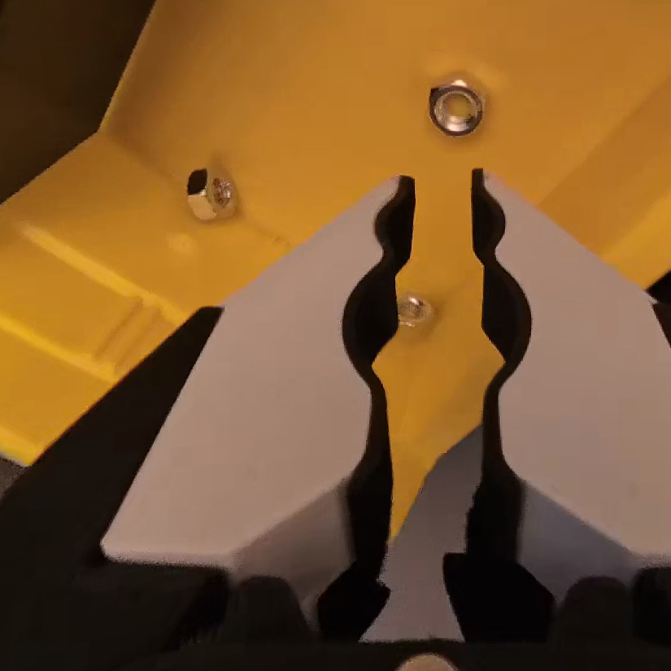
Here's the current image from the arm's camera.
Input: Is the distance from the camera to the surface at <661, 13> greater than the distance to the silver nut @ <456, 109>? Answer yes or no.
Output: No
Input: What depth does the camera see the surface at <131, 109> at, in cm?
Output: Roughly 21.7 cm
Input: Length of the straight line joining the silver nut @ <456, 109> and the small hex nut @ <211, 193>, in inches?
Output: Roughly 3.3 in
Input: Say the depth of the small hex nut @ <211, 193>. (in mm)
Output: Roughly 216 mm
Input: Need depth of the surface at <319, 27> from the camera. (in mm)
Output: Roughly 183 mm
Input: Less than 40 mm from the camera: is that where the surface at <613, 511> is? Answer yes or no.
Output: No
